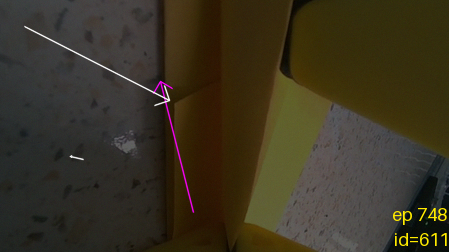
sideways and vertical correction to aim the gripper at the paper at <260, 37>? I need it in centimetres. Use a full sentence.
The planar move that aligns the end effector with the paper at <260, 37> is 0.5 centimetres right and 5.6 centimetres up.
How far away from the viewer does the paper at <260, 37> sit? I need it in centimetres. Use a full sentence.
From the look of it, the paper at <260, 37> is 6.7 centimetres from the camera.
